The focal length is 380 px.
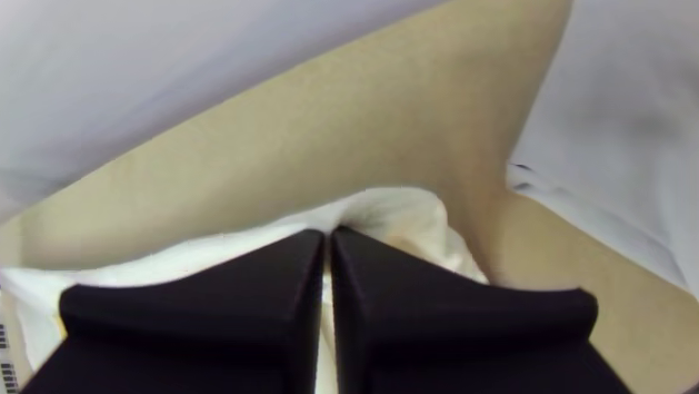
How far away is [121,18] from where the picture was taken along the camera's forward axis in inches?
9.62

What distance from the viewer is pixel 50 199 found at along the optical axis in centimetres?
38.6

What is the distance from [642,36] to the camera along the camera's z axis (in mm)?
108

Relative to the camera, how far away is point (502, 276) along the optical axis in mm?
176

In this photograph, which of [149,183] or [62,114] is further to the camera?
[62,114]

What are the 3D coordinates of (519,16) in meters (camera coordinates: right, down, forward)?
(0.093, -0.093, 0.174)

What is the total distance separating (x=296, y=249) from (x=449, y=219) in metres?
0.122

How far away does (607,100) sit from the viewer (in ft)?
0.388

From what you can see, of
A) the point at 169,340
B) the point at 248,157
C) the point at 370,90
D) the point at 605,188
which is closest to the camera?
the point at 169,340

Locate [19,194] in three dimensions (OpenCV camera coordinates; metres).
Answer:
(-0.665, 0.028, 0.563)

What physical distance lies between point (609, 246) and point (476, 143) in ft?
0.285

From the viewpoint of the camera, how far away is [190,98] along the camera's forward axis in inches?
15.70

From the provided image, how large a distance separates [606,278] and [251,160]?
0.218m

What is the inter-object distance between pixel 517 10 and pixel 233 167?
0.201 meters

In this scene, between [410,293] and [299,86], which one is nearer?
[410,293]

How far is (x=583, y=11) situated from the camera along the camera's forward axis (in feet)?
0.401

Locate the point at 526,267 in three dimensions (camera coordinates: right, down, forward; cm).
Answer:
(8.6, 3.7, 17.1)

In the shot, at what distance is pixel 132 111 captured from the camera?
39.6 centimetres

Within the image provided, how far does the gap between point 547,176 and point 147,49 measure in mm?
330

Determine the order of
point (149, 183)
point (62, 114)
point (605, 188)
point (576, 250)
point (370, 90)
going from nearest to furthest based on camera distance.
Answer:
point (605, 188) < point (576, 250) < point (370, 90) < point (149, 183) < point (62, 114)

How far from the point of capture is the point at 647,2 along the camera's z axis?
10.5cm

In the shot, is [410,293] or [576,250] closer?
[410,293]

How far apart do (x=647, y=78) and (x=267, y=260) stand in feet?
0.478
